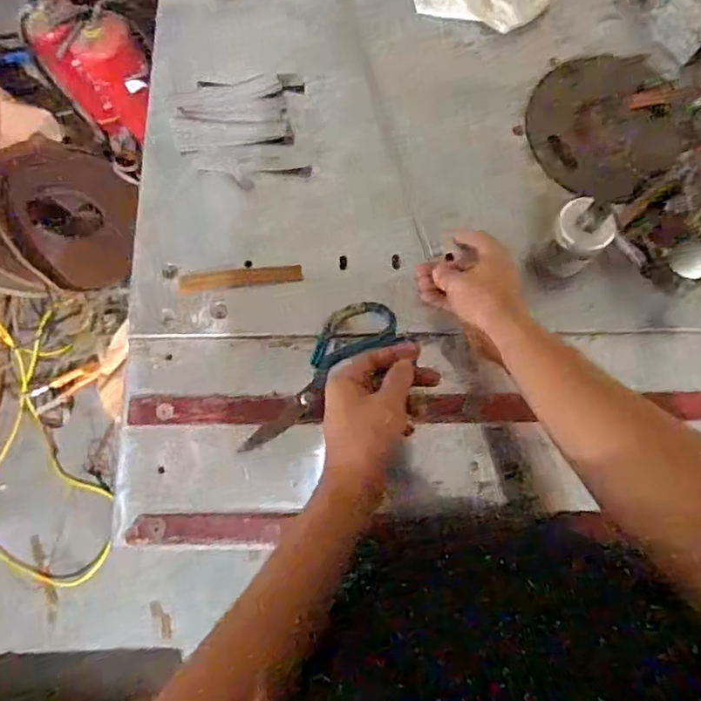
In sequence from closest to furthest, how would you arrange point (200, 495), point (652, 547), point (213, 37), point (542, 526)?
point (652, 547), point (542, 526), point (200, 495), point (213, 37)

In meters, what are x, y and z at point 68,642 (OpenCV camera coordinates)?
(-0.610, 0.623, 1.426)

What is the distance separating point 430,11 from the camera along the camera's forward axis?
0.744 meters

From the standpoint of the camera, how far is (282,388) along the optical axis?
68.0cm

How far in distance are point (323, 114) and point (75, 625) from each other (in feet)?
4.190

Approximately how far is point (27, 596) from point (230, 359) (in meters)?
1.130

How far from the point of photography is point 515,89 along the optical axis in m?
0.731

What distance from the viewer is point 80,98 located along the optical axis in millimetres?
1345

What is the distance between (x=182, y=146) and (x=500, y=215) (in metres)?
0.378

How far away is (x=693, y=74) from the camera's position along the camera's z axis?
0.699 m

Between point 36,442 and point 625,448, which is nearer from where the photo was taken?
point 625,448

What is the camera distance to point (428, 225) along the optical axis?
699mm

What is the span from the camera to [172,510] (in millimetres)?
675

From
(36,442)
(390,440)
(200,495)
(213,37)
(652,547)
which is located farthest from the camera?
(36,442)

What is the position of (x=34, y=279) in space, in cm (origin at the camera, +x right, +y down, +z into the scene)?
(-74.1, -17.2, 146.4)

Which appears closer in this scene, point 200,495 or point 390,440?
point 390,440

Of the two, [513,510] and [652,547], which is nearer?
[652,547]

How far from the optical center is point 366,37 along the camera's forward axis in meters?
0.736

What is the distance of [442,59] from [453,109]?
69 mm

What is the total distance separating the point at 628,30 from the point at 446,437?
578 millimetres

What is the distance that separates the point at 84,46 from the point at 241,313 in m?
0.909

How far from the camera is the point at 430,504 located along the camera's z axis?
485mm

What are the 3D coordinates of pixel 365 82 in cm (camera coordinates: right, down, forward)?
(1.9, -32.5, 72.3)
